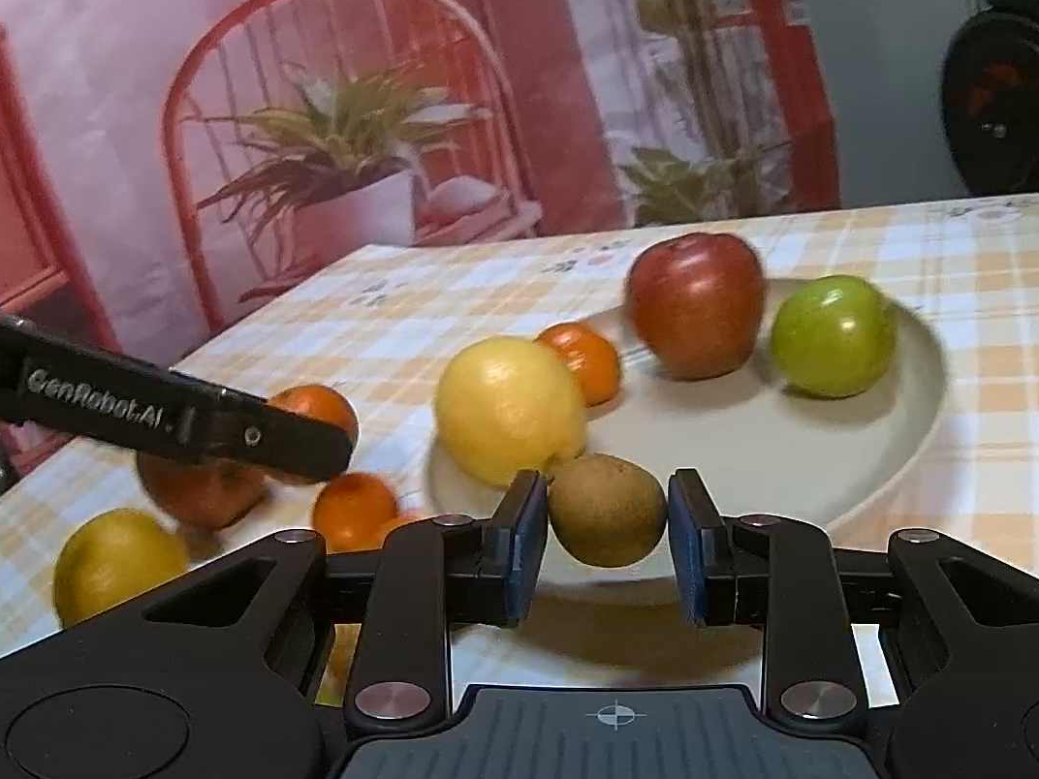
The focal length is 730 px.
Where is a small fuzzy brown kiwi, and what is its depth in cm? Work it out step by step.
Position in the image: (605, 500)
Opposite edges: (607, 455), (607, 567)
Size in the image = 567 - 455 = 112 px
Actual size ≈ 2.2 cm
Depth = focal length * actual size / size in the image = 730 * 2.2 / 112 = 14.3 cm
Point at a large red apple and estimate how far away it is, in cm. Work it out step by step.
Position in the image: (697, 291)
Opposite edges: (695, 233), (695, 379)
Size in the image = 379 - 233 = 146 px
Actual size ≈ 6.0 cm
Depth = focal length * actual size / size in the image = 730 * 6.0 / 146 = 30.0 cm
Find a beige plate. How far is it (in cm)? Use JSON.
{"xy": [767, 448], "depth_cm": 25.3}
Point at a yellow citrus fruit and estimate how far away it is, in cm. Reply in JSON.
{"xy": [508, 404], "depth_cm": 24.8}
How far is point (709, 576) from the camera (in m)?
0.096
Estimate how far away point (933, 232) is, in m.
0.398
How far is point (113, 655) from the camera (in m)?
0.054
